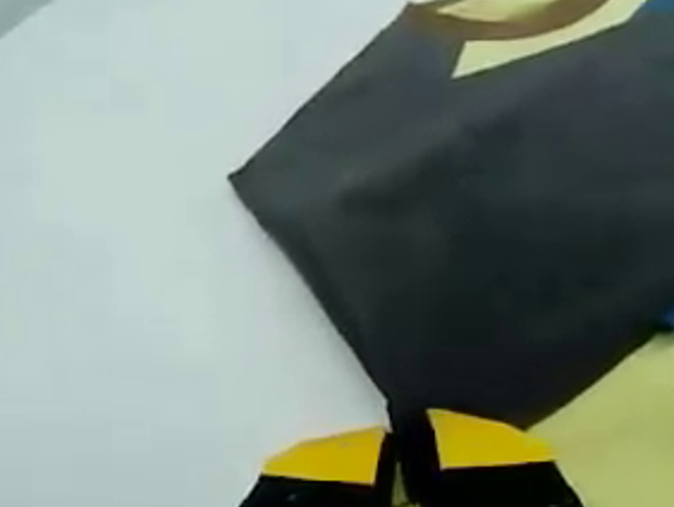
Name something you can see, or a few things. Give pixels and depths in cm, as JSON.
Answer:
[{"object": "white table", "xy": [92, 292], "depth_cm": 20.5}, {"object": "colour-block shirt", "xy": [570, 159], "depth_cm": 15.1}]

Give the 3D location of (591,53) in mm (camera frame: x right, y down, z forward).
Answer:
(105, -81, 178)

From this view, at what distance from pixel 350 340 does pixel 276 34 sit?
216 mm

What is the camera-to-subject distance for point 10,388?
7.44 inches

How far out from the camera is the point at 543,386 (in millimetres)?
119

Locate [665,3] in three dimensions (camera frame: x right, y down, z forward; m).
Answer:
(0.157, -0.117, 0.183)

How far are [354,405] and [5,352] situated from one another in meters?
0.177

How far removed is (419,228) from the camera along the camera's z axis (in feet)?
0.511

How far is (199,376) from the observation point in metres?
0.162

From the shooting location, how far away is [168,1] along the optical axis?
41.2 cm

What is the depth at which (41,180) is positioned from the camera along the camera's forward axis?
0.286 meters

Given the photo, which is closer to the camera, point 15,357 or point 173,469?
point 173,469

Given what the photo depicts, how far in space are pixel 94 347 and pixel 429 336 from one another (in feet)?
0.439

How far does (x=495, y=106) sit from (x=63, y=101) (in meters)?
0.342

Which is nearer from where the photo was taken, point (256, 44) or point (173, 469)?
point (173, 469)

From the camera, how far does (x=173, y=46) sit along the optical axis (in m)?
0.335

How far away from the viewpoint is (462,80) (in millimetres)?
197

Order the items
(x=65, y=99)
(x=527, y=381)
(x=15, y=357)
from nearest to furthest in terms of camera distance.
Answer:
(x=527, y=381)
(x=15, y=357)
(x=65, y=99)
